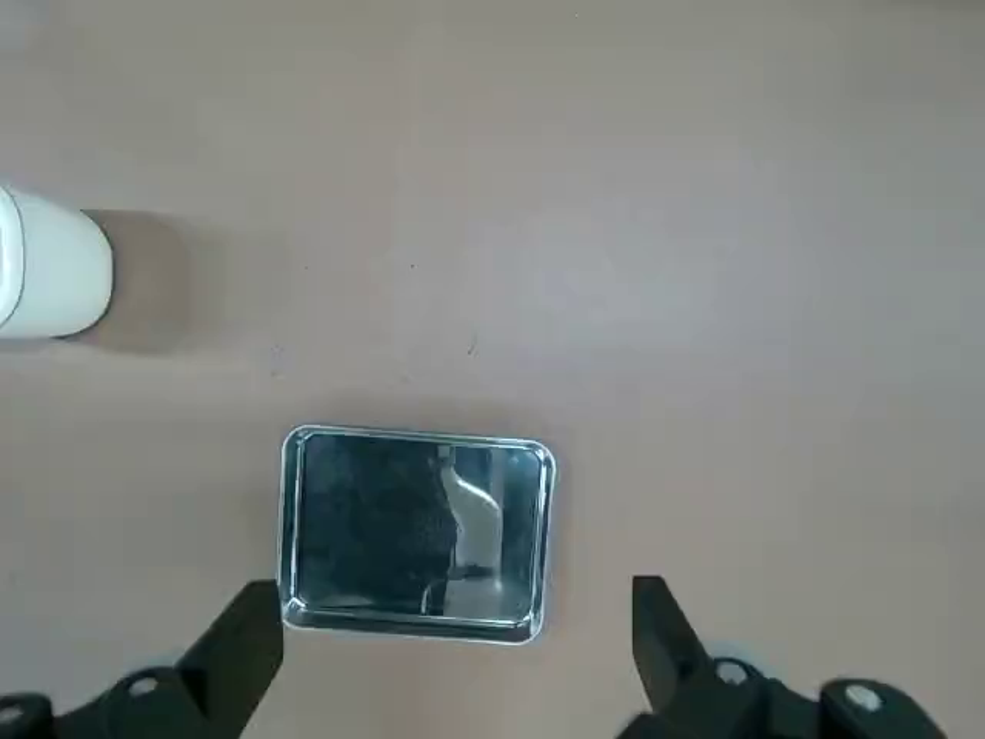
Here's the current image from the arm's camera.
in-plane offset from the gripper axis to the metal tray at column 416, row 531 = 7 cm left, then 15 cm down
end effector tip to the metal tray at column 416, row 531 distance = 45 cm
